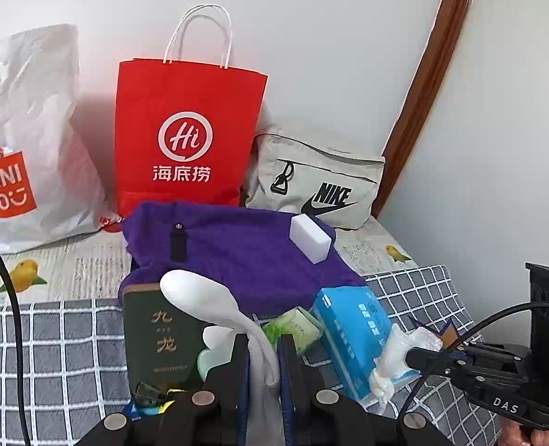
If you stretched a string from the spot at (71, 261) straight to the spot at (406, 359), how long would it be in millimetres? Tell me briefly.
About 442 mm, straight-line.
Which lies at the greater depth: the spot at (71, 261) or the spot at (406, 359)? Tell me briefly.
My answer is the spot at (71, 261).
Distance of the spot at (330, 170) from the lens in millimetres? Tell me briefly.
The camera is 574 mm from the spot at (330, 170).
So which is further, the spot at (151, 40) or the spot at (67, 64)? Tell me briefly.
The spot at (151, 40) lies farther out.
